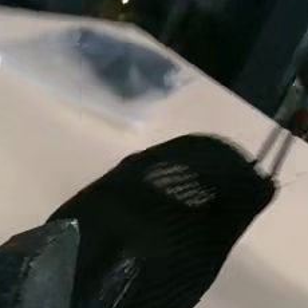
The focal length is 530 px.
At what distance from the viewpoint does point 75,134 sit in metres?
0.448

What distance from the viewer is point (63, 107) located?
1.577 ft

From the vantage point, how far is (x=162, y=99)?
0.598m

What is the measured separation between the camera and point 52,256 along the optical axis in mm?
83

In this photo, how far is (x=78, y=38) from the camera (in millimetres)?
644

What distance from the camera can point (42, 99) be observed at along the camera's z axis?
479 mm

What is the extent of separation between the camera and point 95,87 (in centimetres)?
54.3

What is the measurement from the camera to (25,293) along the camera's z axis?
70 millimetres
